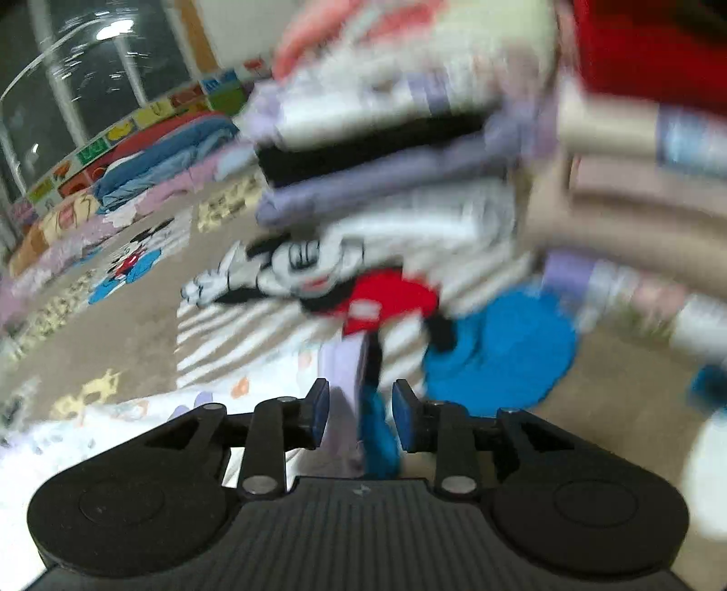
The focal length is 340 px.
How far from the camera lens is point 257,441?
7.2 centimetres

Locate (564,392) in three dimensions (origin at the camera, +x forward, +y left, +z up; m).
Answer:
(0.138, -0.099, -0.041)

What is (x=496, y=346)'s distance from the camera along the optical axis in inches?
6.77

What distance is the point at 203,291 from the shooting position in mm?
333

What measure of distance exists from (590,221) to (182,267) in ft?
1.461

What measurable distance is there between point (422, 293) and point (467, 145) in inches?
5.07

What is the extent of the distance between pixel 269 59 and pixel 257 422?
1680 millimetres

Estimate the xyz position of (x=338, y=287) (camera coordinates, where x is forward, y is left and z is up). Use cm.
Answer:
(26.3, 1.6, 1.6)

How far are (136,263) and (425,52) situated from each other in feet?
1.867

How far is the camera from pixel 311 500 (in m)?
0.053

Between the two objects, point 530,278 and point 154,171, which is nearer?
point 530,278

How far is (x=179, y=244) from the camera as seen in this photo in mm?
497

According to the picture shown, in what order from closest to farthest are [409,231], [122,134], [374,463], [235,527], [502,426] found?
[235,527], [502,426], [374,463], [409,231], [122,134]

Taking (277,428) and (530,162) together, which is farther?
(530,162)

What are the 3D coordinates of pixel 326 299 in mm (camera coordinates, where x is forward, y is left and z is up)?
(257, 24, 7)

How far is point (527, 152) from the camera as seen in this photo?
0.243m

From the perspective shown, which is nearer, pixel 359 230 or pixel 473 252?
pixel 473 252

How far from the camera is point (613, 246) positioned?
14.2 centimetres

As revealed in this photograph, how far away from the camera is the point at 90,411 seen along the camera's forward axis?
0.197 m

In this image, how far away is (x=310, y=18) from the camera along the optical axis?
0.526 meters

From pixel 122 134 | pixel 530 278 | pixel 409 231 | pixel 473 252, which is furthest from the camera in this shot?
pixel 122 134

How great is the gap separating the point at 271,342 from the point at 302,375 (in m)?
0.073

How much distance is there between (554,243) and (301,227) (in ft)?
0.904
